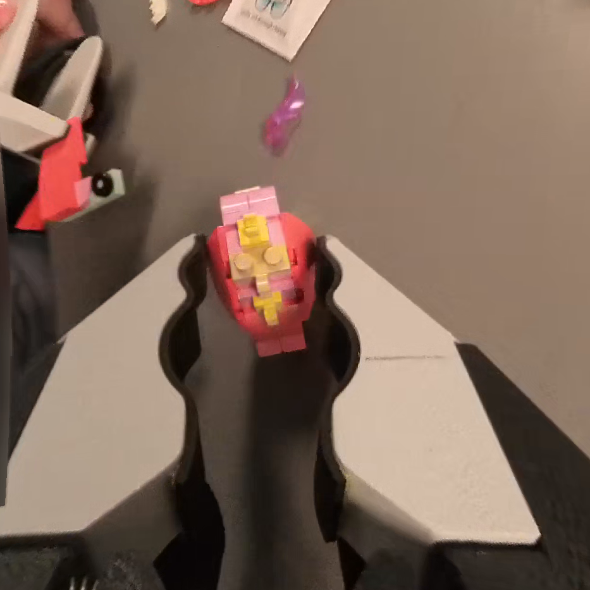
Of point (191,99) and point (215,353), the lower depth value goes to point (215,353).
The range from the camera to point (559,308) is 13 cm.
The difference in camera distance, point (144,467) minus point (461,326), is -7 cm.
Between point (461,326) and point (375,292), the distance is 4 cm.
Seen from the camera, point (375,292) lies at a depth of 11 cm.
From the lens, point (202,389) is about 20 cm away.
